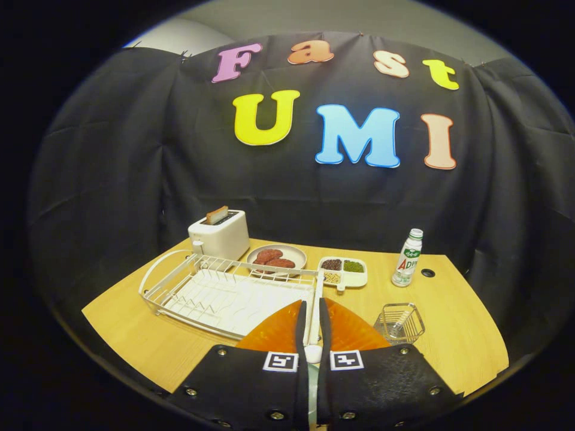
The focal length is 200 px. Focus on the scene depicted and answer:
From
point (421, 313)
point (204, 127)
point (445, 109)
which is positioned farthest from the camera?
point (204, 127)

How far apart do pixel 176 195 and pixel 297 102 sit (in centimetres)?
76.9

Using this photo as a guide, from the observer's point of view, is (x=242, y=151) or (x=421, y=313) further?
(x=242, y=151)

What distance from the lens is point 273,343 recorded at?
0.254 ft

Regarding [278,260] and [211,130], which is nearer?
[278,260]

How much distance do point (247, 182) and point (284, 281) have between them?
1.749ft

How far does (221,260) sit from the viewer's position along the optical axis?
0.53 m

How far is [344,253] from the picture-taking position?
0.70 metres

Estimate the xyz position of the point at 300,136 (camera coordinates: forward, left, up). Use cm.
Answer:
(74.9, -4.6, 37.2)

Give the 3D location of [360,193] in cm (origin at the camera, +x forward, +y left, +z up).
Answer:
(75.6, -29.3, 10.5)

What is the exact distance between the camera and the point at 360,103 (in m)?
0.65

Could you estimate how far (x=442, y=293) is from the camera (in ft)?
1.31

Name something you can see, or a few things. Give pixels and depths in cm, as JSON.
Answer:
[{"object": "bottle", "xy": [408, 258], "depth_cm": 43.7}, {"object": "toaster", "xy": [220, 236], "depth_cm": 55.0}, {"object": "patty dish", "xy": [275, 254], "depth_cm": 66.9}, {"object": "divided tray", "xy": [344, 270], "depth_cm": 56.2}]

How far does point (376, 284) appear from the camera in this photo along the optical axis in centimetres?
50.4

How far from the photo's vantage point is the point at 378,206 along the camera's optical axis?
751 millimetres

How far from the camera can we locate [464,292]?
0.37 metres

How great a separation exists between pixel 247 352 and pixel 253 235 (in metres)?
0.87

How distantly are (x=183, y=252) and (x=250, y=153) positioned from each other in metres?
0.55
